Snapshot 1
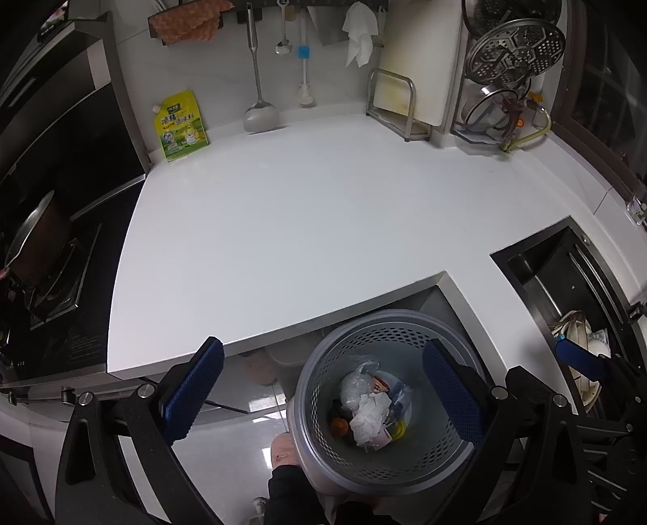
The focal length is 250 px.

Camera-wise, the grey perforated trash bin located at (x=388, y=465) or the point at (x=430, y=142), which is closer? The grey perforated trash bin located at (x=388, y=465).
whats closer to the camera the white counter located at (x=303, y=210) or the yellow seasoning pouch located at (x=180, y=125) The white counter.
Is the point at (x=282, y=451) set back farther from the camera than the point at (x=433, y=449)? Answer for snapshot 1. Yes.
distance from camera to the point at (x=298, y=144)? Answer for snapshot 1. 0.52 m.
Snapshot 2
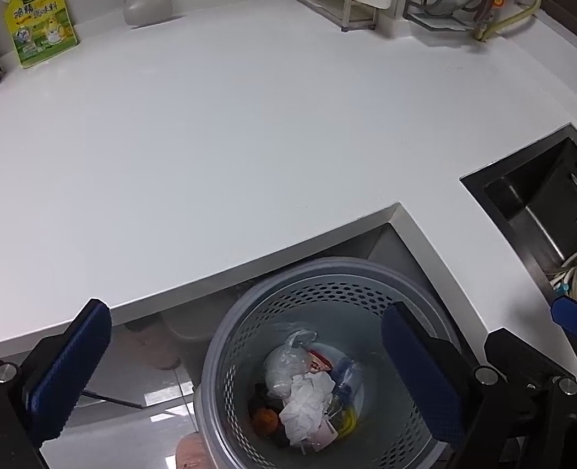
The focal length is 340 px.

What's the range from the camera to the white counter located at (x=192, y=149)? 0.34 m.
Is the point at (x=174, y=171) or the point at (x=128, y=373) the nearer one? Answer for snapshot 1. The point at (x=128, y=373).
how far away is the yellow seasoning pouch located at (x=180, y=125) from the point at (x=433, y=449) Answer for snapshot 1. 0.88 m.
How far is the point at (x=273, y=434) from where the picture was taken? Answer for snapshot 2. 0.43 m.
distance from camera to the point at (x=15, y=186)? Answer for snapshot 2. 0.30 m.
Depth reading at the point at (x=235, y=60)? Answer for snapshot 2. 0.45 m.
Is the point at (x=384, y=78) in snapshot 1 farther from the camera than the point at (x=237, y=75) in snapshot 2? Yes.
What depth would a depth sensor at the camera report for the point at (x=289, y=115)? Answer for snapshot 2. 0.38 m.
